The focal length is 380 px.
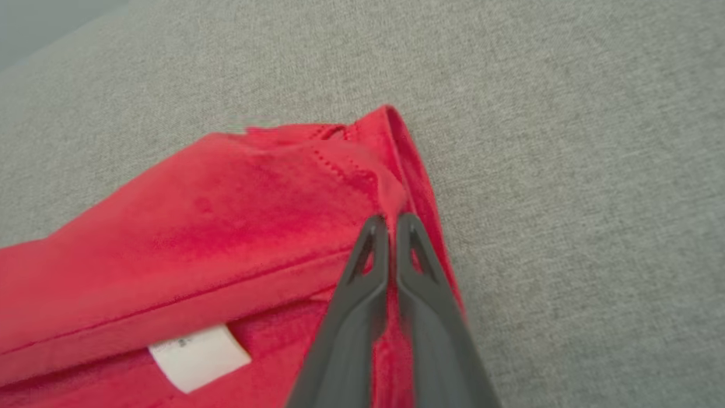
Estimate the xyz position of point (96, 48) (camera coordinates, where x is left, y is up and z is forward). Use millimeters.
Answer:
(187, 109, 267)

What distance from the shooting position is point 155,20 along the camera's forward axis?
0.830 ft

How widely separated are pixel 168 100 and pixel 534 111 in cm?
18.0

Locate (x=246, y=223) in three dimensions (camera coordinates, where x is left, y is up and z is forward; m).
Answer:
(0.038, -0.007, 0.128)

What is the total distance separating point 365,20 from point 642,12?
0.379ft

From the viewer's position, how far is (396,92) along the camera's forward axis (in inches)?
6.24

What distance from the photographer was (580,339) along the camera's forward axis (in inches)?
4.23

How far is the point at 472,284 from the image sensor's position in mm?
121

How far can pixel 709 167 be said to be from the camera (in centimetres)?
11.3

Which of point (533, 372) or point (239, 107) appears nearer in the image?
point (533, 372)

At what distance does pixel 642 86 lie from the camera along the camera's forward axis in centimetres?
12.8

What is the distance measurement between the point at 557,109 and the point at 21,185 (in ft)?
0.92

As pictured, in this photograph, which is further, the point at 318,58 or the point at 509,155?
the point at 318,58

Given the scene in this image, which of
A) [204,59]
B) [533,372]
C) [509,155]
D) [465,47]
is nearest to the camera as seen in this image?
[533,372]

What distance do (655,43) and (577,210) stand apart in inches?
2.89

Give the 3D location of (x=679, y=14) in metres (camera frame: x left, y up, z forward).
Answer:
(-0.119, 0.071, 0.135)

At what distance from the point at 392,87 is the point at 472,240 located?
0.242 ft

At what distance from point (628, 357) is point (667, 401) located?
0.01 metres

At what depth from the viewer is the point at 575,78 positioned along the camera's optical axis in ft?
0.45

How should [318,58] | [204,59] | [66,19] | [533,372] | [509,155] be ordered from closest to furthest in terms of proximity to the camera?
1. [533,372]
2. [509,155]
3. [318,58]
4. [204,59]
5. [66,19]

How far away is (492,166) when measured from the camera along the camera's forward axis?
0.437 feet

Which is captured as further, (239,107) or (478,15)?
(239,107)

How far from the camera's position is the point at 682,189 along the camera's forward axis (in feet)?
0.37
